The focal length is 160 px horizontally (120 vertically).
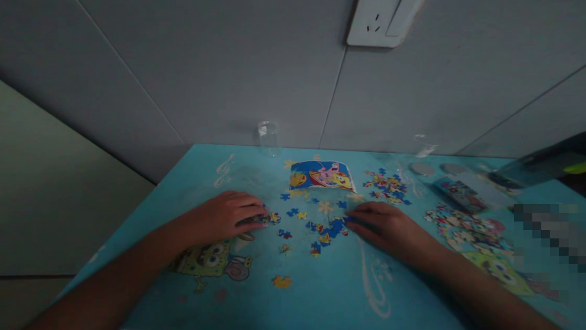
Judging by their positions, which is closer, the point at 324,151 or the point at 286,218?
the point at 286,218

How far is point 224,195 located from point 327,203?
0.203 m

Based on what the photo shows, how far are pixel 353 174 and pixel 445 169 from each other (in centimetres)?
25.4

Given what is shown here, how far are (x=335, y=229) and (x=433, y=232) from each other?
0.604 feet

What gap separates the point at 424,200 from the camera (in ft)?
1.193

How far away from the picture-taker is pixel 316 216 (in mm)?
317

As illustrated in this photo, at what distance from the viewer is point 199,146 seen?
0.476 meters

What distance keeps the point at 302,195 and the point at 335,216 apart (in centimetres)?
8.5

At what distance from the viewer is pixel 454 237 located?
11.89 inches

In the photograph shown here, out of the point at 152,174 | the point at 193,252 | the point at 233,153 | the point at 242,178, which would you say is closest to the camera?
the point at 193,252

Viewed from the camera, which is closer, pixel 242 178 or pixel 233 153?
pixel 242 178

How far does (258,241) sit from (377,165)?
36.9cm

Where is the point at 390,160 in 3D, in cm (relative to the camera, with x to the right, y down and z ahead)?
(26.4, -1.5, 45.1)

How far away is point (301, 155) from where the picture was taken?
0.460 meters

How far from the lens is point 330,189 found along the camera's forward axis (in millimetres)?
364

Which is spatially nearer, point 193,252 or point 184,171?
point 193,252

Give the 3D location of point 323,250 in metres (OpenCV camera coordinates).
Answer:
(0.051, 0.189, 0.273)

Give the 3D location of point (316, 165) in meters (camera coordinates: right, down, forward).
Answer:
(0.057, 0.002, 0.393)

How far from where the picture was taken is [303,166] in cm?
39.8

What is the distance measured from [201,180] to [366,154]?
1.458 ft

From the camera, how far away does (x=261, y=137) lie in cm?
39.9

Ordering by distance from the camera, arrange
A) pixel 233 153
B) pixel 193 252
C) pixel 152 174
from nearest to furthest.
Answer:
pixel 193 252, pixel 233 153, pixel 152 174

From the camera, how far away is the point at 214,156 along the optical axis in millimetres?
440
